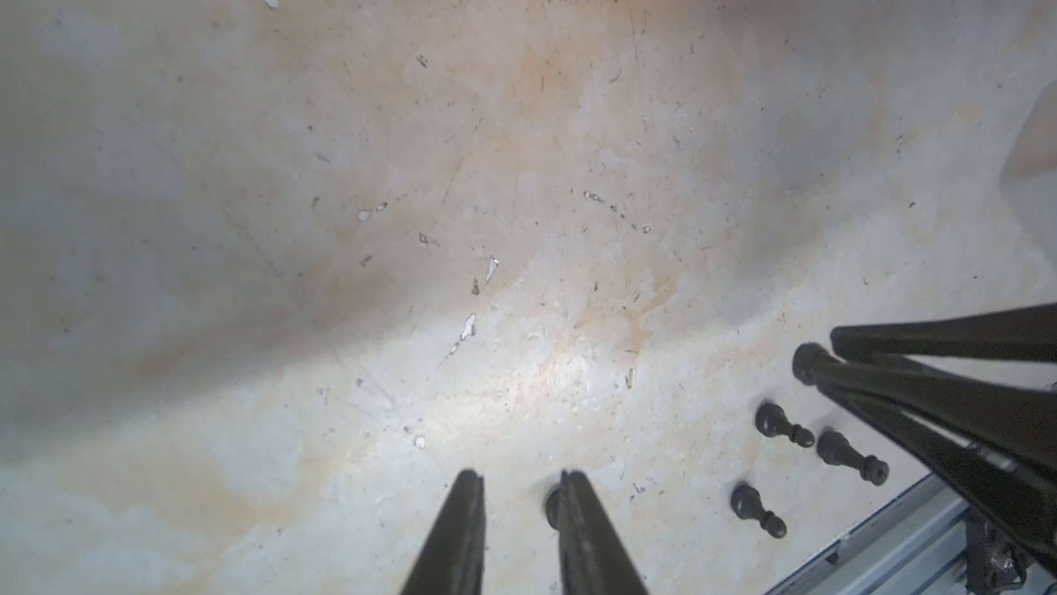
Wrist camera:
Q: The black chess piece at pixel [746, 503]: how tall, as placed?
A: 20mm.
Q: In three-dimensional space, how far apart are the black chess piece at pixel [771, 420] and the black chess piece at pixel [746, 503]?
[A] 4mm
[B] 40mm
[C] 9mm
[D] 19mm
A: B
